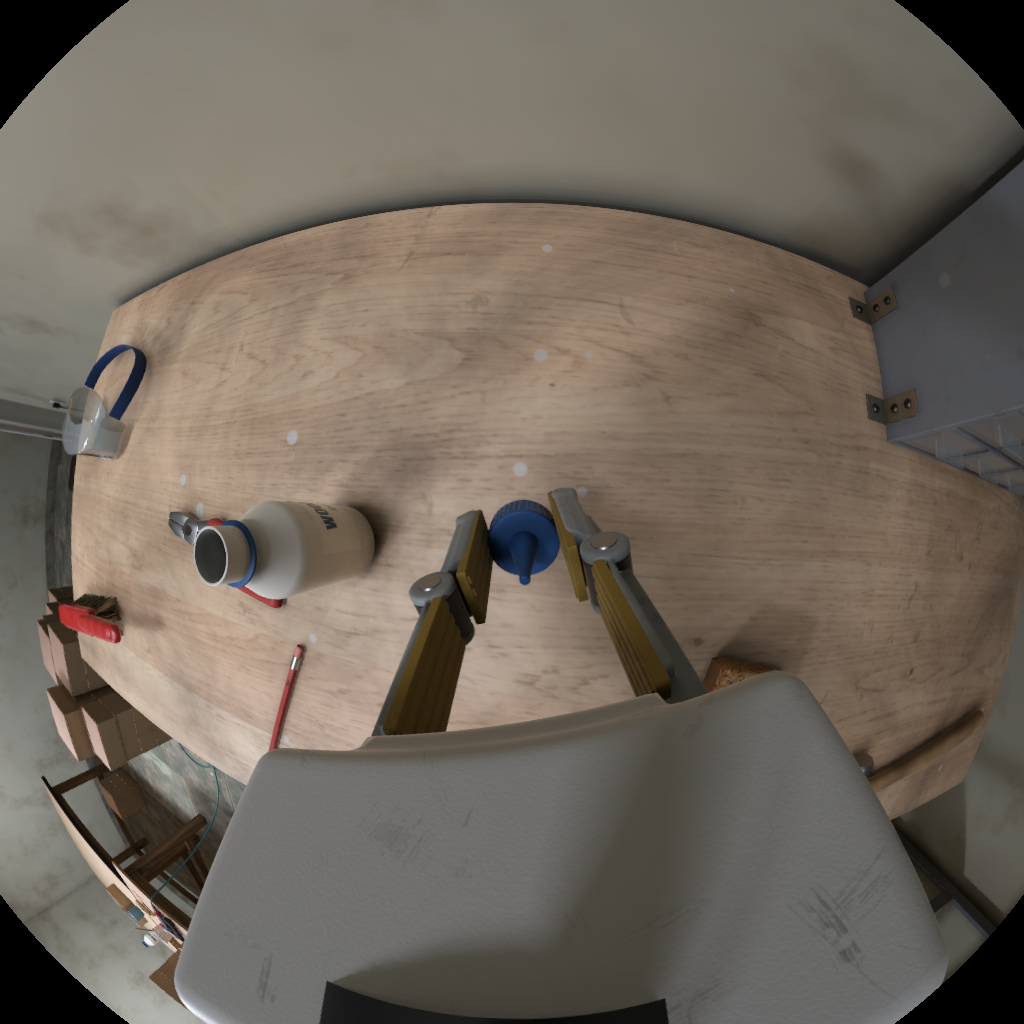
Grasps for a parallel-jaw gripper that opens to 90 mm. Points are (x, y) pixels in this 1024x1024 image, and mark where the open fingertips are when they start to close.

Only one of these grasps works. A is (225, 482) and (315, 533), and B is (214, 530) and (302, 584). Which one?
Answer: B

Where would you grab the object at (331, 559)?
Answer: [[240, 612], [254, 486]]

